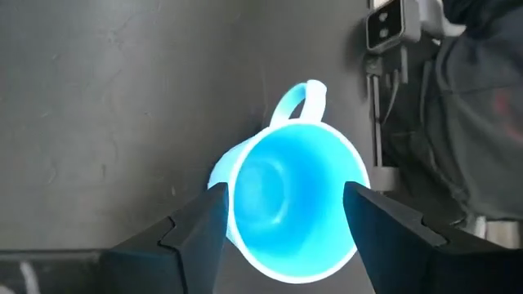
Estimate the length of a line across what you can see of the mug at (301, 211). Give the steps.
True size: about 8.7 cm
Edges: (261, 130), (332, 274)
Size in pixels = sqrt((332 - 261)^2 + (274 - 130)^2) = 161 px
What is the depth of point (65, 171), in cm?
18.1
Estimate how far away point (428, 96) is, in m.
0.648
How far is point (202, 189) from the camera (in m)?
0.214
